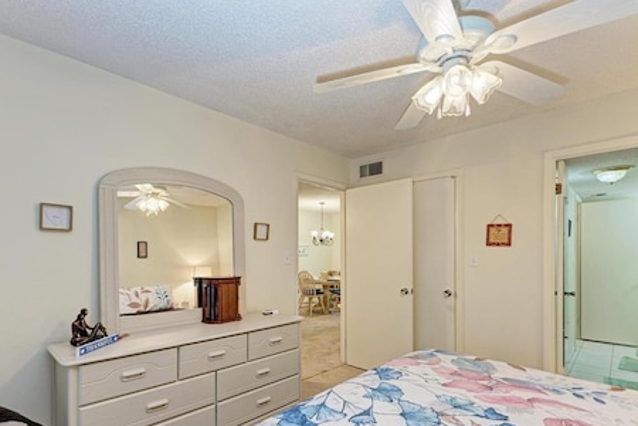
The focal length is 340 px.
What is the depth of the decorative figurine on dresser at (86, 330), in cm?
183.3
